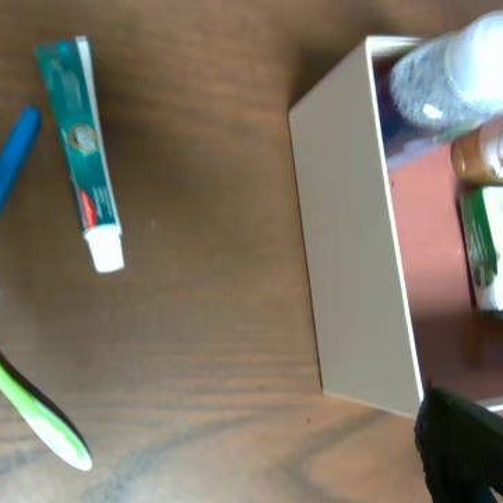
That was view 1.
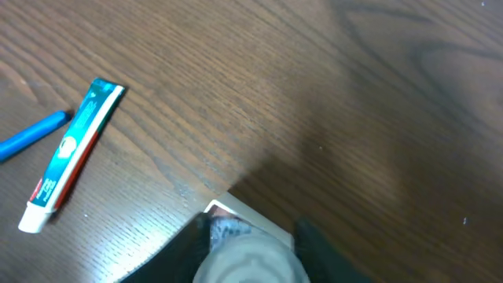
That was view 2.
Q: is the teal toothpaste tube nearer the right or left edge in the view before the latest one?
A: left
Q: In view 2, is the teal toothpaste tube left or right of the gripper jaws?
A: left
